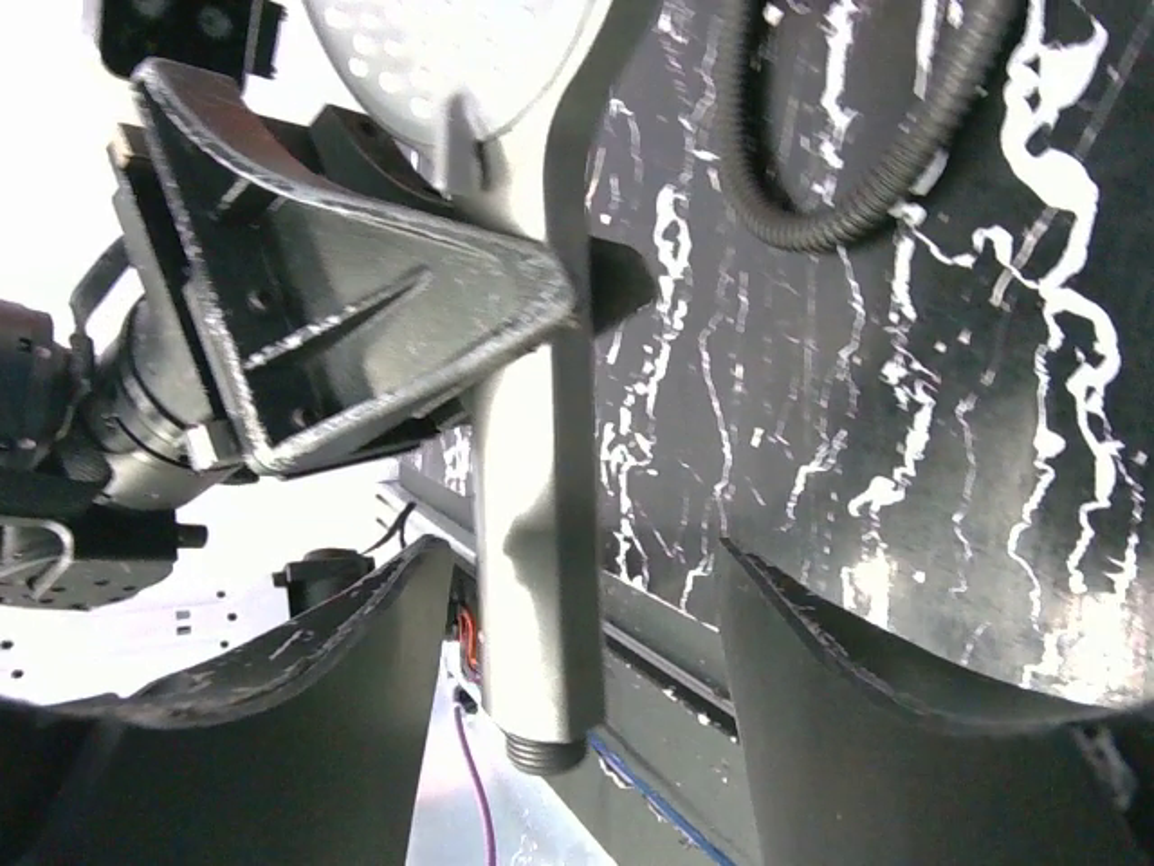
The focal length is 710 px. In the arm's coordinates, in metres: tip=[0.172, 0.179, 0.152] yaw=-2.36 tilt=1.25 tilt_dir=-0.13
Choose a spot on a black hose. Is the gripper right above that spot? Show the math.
Black hose: pixel (963, 58)
Where the gripper would land: (970, 498)
Gap right in the picture ≈ 0.004 m
Gap up in the picture ≈ 0.130 m
Picture right, in the arm's axes = (cos(yaw), sin(yaw)) = (cos(-2.36), sin(-2.36)) = (-0.710, -0.704)
Picture up, in the arm's axes = (-sin(yaw), cos(yaw)) = (0.704, -0.710)
Move = gap right × picture right + gap up × picture up = 0.004 × (-0.710, -0.704) + 0.130 × (0.704, -0.710) = (0.089, -0.095) m
New position = tip + move = (0.172, 0.179) + (0.089, -0.095) = (0.261, 0.084) m
Distance to move = √(0.089² + (-0.095)²) = 0.130 m
Lined up (within 0.02 m)? 0.130 ≥ 0.02, so no
